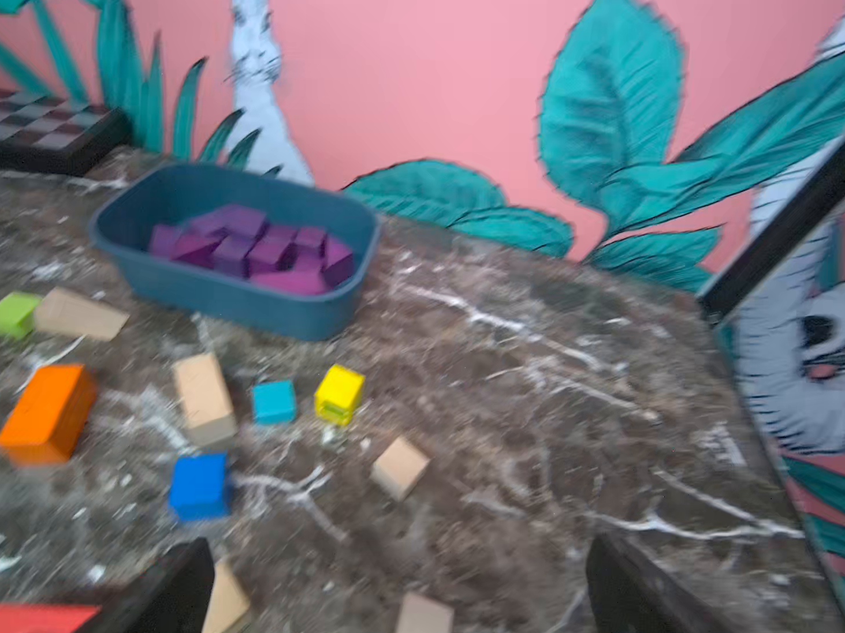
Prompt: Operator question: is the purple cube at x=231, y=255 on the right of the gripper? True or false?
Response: False.

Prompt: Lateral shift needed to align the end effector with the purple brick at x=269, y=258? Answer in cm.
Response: Maybe 12.8 centimeters left.

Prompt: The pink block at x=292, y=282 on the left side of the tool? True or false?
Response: True.

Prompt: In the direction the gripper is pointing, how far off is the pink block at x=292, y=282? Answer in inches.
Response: Close to 10.6 inches.

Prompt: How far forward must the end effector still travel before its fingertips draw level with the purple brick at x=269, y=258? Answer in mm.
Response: Roughly 321 millimeters.

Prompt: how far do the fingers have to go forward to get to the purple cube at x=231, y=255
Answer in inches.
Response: Looks like 12.5 inches.

